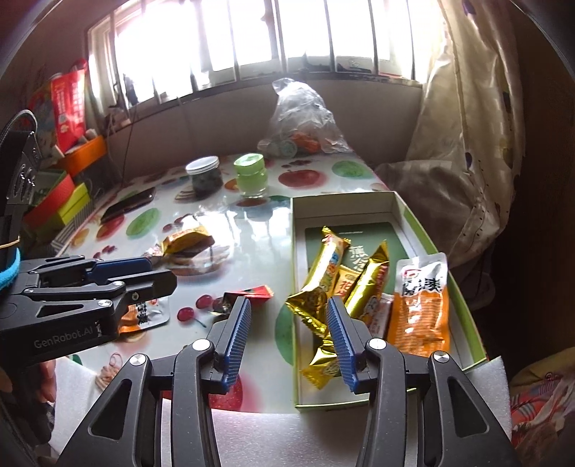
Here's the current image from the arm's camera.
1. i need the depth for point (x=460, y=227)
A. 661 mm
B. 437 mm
B
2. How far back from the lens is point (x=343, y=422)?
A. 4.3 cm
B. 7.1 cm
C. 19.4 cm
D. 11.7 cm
D
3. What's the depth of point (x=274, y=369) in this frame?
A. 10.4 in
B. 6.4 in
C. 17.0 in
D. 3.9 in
B
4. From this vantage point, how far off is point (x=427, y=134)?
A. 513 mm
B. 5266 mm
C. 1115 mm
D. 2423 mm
A
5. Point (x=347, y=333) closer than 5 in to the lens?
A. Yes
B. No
A
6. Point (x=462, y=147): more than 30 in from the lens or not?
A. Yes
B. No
B
